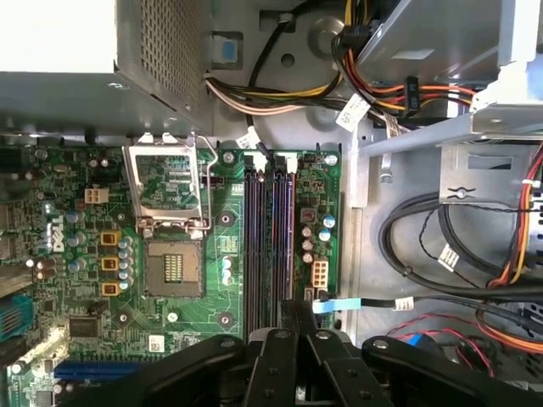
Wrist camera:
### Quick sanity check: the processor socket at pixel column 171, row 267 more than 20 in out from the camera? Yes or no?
No.

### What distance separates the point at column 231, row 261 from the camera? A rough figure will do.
Maybe 9 in.

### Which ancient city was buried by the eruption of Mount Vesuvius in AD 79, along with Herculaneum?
Pompeii was buried by that eruption.

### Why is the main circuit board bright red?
It isn't red; the board is green.

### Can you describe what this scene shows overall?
The photo looks down into an open computer case with a green circuit board on the left and bundles of black, red, orange and yellow cables on the right. A metal box with a perforated side sits at the upper left. A black gripper reaches in from the bottom edge.

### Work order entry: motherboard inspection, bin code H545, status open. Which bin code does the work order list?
The work order lists bin code H545.

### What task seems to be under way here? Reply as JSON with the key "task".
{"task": "assembling or disassembling a desktop computer"}

